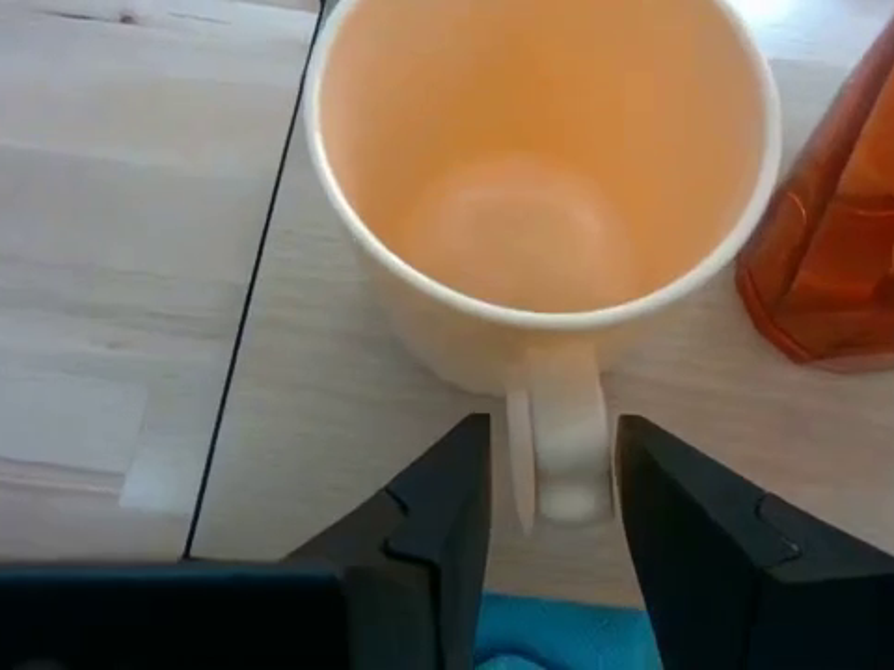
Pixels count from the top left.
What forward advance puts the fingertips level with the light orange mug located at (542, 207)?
Approximately 78 millimeters
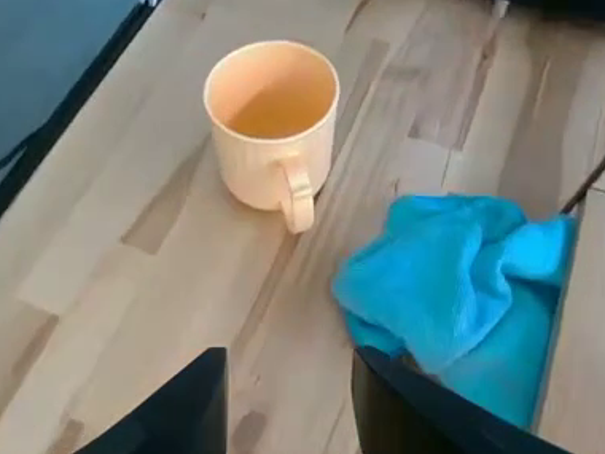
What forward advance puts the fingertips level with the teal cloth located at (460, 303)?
Approximately 183 millimeters
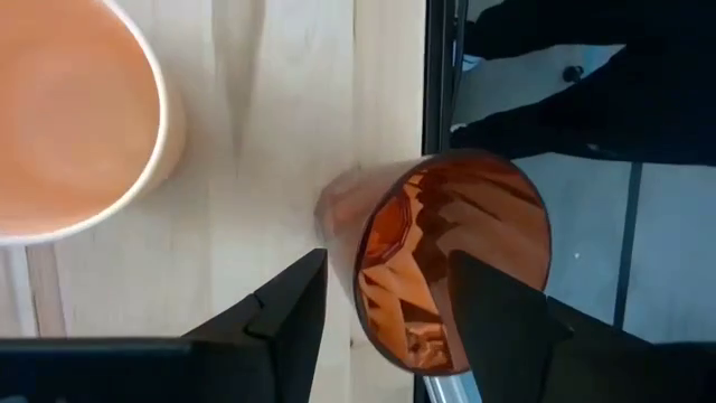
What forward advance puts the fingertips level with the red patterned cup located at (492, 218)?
Approximately 68 millimeters
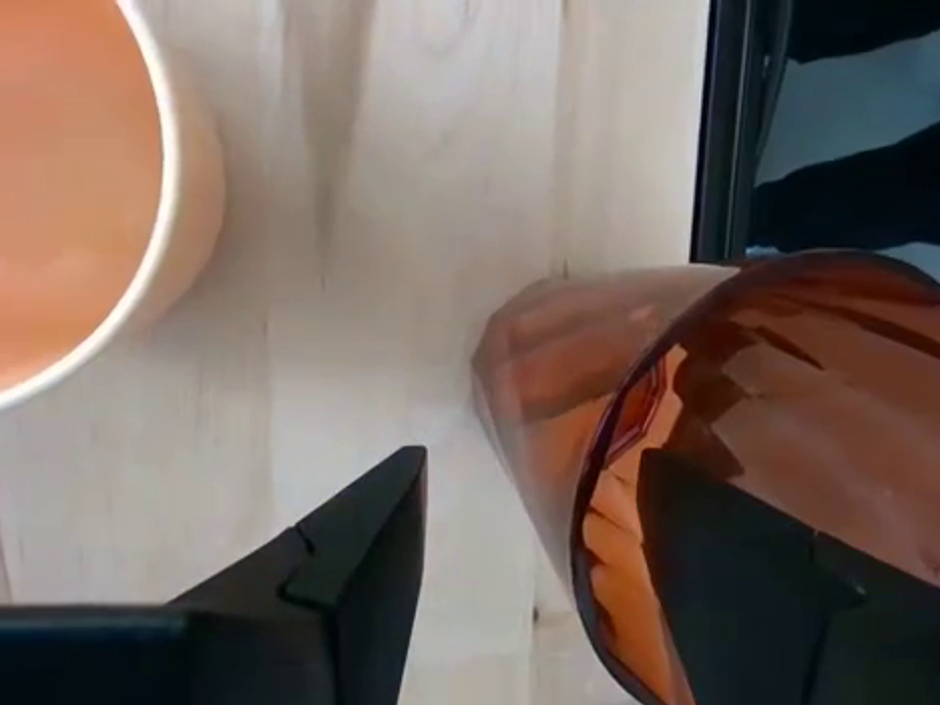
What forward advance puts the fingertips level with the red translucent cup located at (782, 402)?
Approximately 49 millimeters
